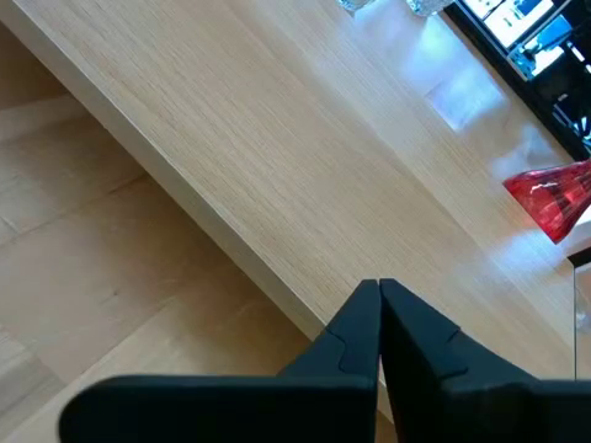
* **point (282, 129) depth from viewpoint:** 16.9 cm
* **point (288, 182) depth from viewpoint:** 15.5 cm
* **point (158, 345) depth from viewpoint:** 14.1 cm
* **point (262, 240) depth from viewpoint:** 13.4 cm
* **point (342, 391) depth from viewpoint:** 3.4 cm
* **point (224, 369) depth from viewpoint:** 14.9 cm
